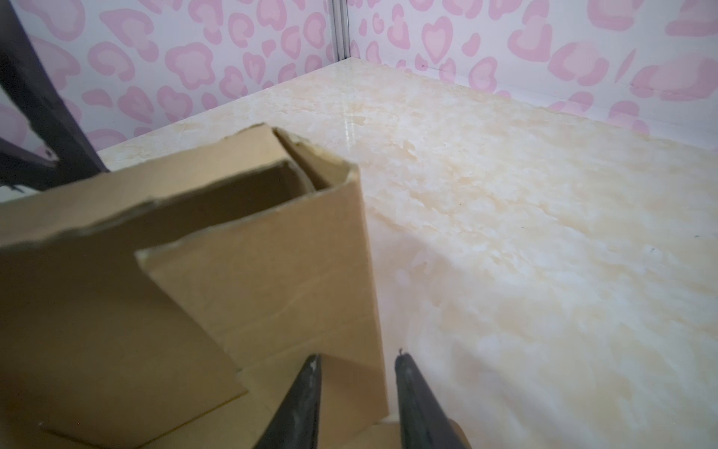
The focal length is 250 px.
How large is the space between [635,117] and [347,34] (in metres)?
0.626

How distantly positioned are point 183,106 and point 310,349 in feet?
2.132

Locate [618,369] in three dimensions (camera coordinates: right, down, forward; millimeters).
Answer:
(173, 88, 165)

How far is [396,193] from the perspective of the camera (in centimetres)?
29.4

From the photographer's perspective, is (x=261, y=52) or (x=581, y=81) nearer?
(x=581, y=81)

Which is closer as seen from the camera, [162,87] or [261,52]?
[162,87]

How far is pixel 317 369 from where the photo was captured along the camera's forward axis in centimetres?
8.6

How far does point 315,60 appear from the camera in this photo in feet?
2.256

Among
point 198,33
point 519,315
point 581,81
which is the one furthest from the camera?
point 198,33

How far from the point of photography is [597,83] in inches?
14.63

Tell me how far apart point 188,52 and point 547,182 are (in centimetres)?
66.5

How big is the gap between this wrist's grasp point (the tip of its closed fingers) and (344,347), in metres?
0.011

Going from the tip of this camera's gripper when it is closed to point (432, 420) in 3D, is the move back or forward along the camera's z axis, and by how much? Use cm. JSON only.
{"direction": "back", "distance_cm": 3.2}

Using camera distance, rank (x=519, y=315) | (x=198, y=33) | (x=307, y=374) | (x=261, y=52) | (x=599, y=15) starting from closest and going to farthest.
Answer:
(x=307, y=374)
(x=519, y=315)
(x=599, y=15)
(x=198, y=33)
(x=261, y=52)

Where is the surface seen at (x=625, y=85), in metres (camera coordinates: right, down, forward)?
(0.378, -0.184, 0.352)

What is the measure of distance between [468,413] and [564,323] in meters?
0.099

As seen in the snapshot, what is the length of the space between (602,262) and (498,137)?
0.203m

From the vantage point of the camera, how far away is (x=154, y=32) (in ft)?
1.525

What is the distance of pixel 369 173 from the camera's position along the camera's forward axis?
1.063ft

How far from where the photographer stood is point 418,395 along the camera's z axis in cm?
7.2

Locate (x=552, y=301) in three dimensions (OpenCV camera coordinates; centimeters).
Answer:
(15.4, 5.6, 19.7)

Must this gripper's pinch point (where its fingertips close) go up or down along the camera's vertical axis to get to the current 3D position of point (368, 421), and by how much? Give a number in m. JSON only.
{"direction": "down", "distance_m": 0.051}

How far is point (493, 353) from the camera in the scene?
17.7 centimetres

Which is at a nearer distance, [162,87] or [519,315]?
[519,315]

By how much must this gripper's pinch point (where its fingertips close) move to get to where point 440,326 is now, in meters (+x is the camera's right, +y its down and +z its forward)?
(0.063, 0.021, 0.096)

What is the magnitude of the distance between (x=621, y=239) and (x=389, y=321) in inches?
8.97

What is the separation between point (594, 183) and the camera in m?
0.281
